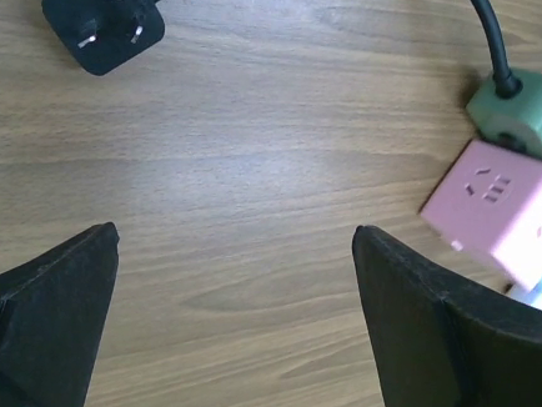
Q1. Moving the pink cube @ (507, 211) away from the photo's centre by pushing: which side is the pusher on, right or left?
A1. left

Q2. Which side of the image has the pink cube @ (507, 211) in it, left or right?
A2. right

